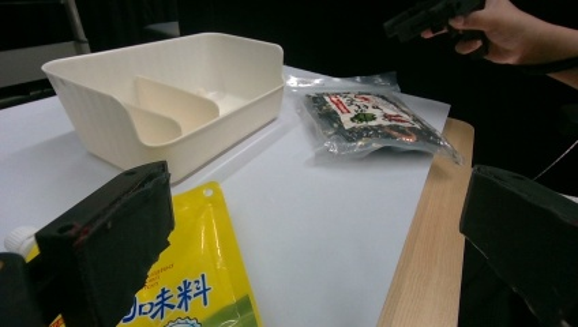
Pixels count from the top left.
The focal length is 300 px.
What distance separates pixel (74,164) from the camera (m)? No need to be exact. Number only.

0.30

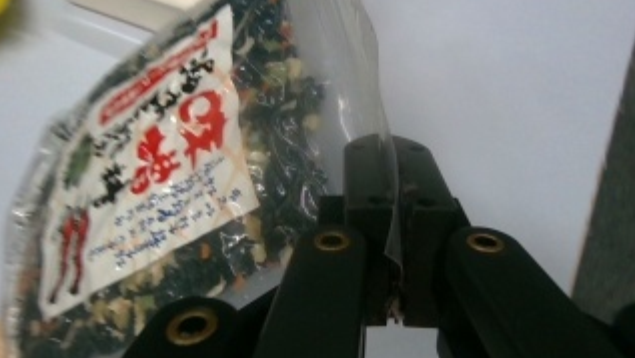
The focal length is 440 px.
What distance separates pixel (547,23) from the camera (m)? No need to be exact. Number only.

0.30

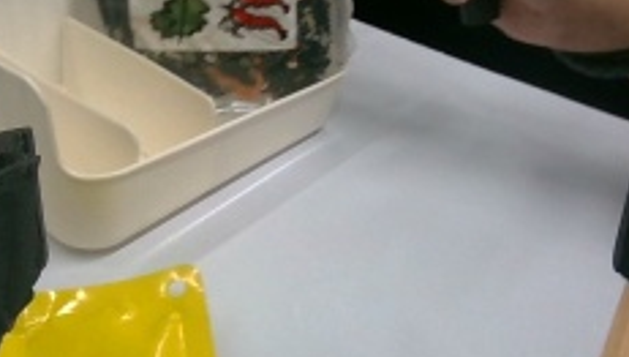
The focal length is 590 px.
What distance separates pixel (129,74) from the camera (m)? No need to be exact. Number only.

0.32

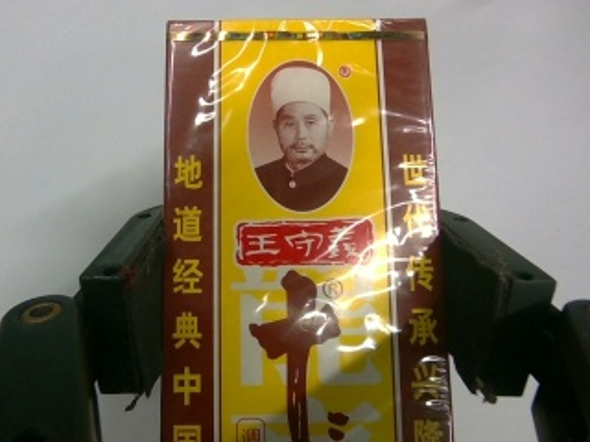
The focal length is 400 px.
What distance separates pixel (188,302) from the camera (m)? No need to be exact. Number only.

0.07

